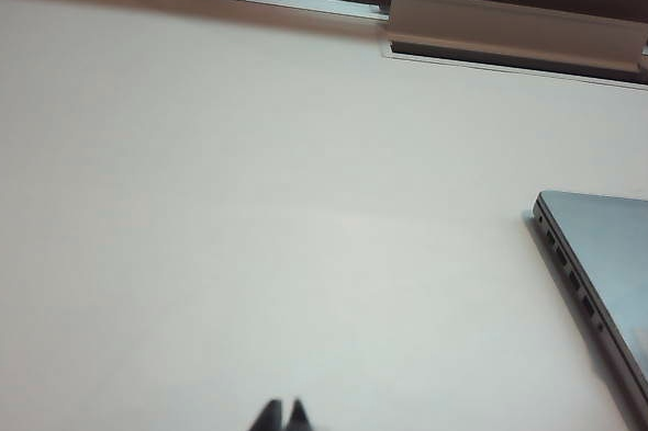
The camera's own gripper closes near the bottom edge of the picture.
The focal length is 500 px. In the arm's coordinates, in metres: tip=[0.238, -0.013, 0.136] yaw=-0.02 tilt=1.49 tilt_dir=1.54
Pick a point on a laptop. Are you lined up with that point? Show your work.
Laptop: at (612, 245)
Where the gripper would land, going straight down: below the picture
Offset right in the picture ≈ 0.197 m
Offset up in the picture ≈ 0.204 m
Picture right, in the arm's axes = (cos(yaw), sin(yaw)) = (cos(-0.02), sin(-0.02)) = (1.000, -0.020)
Picture up, in the arm's axes = (-sin(yaw), cos(yaw)) = (0.020, 1.000)
Move = offset right × picture right + offset up × picture up = 0.197 × (1.000, -0.020) + 0.204 × (0.020, 1.000) = (0.201, 0.200) m
Goal = tip + move = (0.238, -0.013) + (0.201, 0.200) = (0.439, 0.187) m
Length of the move = √(0.201² + 0.200²) = 0.284 m
Lined up (within 0.02 m)? 0.284 ≥ 0.02, so no
